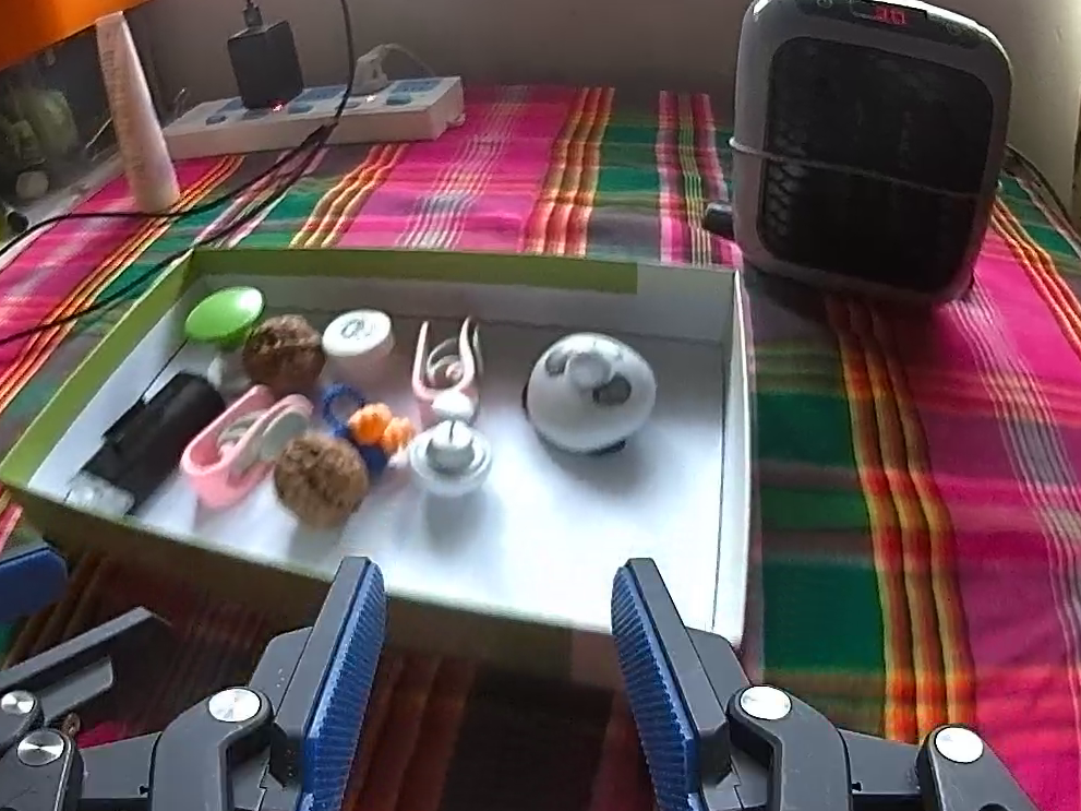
[request] How far does the camera sit from the white round gadget at (590, 386) in mm?
[reply] Approximately 215 millimeters
[request] How far does the camera sit from the plaid cloth at (1008, 534) in mm?
[reply] Approximately 173 millimeters
[request] How far does the camera sit from the box at (499, 573) in mm?
[reply] Approximately 191 millimeters
